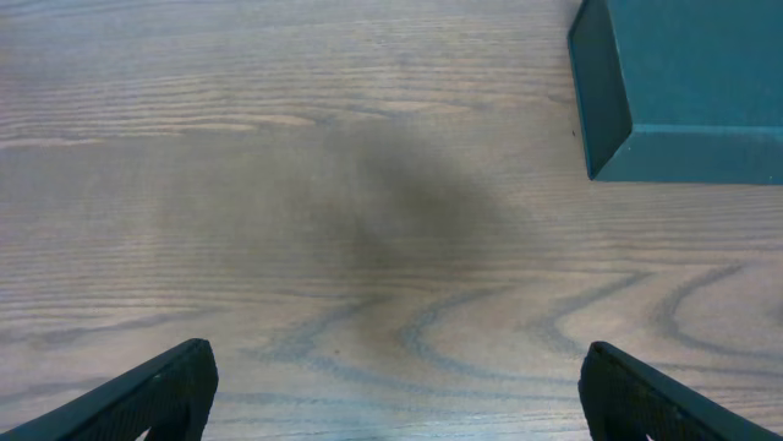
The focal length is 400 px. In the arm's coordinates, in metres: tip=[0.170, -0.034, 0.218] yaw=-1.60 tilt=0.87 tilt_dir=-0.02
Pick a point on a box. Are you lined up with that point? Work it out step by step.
Box: pixel (678, 59)
Going straight down, the gripper lands at: (398, 384)
Offset right in the image ≈ 0.222 m
Offset up in the image ≈ 0.236 m
Image right, in the arm's axes = (cos(yaw), sin(yaw)) = (cos(-1.60), sin(-1.60)) = (-0.029, -1.000)
Image up, in the arm's axes = (-sin(yaw), cos(yaw)) = (1.000, -0.029)
Move = offset right * image right + offset up * image up = 0.222 * (-0.029, -1.000) + 0.236 * (1.000, -0.029) = (0.230, -0.229) m
Target = tip + move = (0.170, -0.034) + (0.230, -0.229) = (0.400, -0.263) m
Distance to move = sqrt(0.230^2 + (-0.229)^2) = 0.325 m
Lined up (within 0.02 m)? 0.325 >= 0.02, so no
